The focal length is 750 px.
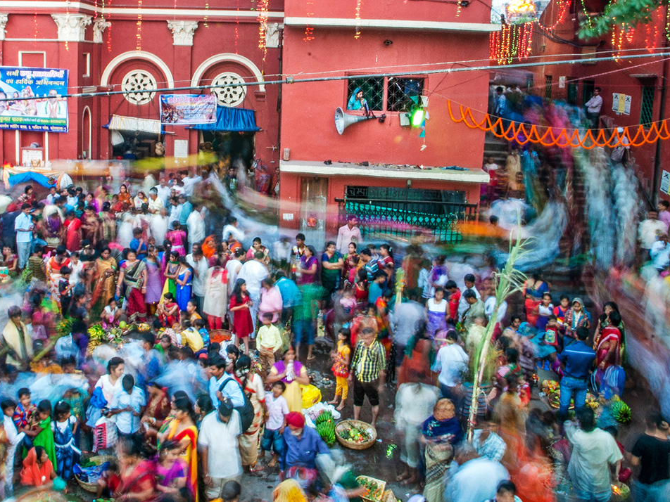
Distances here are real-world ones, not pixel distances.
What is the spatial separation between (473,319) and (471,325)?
2.10 ft

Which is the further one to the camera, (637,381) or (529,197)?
(529,197)

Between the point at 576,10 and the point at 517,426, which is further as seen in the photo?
the point at 576,10

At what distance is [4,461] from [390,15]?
1124 centimetres

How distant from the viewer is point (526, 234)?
46.7 ft

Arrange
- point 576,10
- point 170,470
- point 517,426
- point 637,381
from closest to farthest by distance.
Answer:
1. point 170,470
2. point 517,426
3. point 637,381
4. point 576,10

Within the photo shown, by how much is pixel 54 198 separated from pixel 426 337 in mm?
8706

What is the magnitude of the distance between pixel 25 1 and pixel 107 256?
11.6 m

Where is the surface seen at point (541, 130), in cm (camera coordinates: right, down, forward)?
(502, -293, 1822)

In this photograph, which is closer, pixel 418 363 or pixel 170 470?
pixel 170 470

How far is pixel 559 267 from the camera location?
1378 centimetres

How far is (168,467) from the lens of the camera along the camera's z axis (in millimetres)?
6385

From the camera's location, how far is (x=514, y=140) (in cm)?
1856

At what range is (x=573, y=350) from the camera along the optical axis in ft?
28.2

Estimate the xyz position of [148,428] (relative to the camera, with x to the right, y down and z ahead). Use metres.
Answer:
(-1.86, 1.78, 7.57)

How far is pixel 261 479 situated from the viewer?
7895 mm

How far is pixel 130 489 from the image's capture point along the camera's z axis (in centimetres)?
628

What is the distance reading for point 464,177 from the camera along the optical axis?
14.8m

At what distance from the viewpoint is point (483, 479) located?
249 inches

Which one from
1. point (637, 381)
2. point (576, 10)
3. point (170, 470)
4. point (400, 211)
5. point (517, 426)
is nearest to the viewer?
point (170, 470)

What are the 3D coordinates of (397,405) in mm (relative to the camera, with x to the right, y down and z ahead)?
(664, 1644, 8007)

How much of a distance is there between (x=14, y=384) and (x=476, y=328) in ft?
16.8

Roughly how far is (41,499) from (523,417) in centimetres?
455
